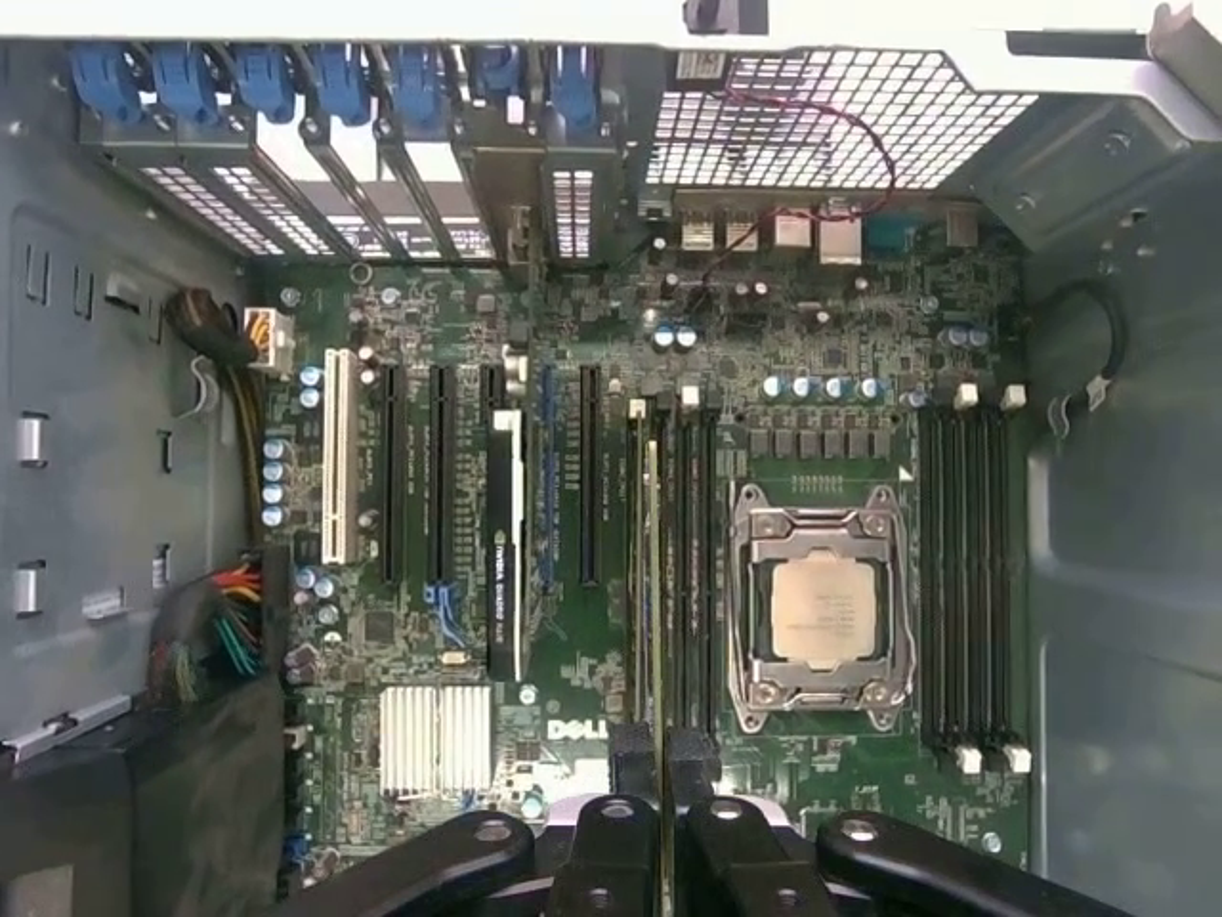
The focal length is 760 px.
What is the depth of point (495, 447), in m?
0.247
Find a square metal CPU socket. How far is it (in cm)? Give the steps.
Position in the image: (821, 625)
Edges: (821, 509), (821, 709)
Size in the image = 709 - 509 = 200 px
Physical size ≈ 8.3 cm
Distance = focal length × physical size / size in the image = 760 × 8.3 / 200 = 31.5 cm
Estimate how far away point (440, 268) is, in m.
0.319
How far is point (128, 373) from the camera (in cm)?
23.3
